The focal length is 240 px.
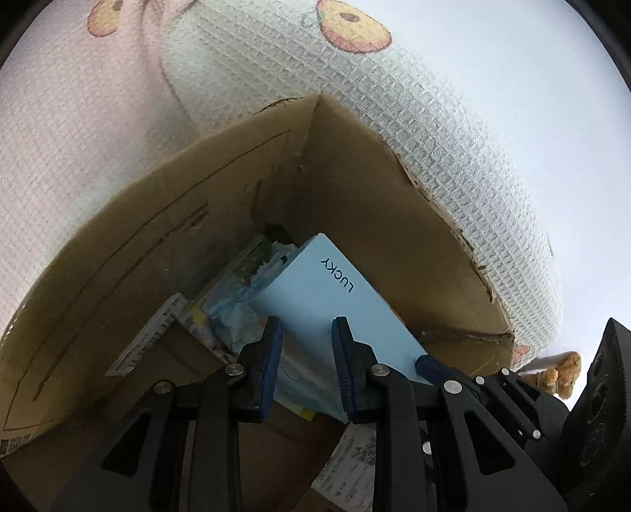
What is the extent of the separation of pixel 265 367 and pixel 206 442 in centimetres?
3.9

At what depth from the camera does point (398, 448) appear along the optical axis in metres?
0.045

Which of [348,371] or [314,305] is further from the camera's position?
[314,305]

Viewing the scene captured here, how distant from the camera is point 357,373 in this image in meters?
0.081

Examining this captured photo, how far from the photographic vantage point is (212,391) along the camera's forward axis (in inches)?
2.62

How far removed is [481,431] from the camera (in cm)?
4.9

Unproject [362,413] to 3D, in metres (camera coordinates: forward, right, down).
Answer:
(0.066, 0.015, 0.048)

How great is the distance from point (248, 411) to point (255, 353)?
0.029 meters

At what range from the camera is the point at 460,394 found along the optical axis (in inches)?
2.48

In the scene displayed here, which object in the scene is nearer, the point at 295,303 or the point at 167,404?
the point at 167,404

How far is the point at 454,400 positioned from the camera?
0.061 m

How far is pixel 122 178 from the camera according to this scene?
0.206m

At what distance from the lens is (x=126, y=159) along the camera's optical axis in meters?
0.206

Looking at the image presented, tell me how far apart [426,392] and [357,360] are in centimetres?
3.0

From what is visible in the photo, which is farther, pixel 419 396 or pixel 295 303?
pixel 295 303

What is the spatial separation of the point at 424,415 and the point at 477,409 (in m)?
0.019

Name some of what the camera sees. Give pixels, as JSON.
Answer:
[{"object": "white waffle blanket", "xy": [433, 130]}]

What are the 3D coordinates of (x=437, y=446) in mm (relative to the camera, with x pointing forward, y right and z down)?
(55, 41, 61)
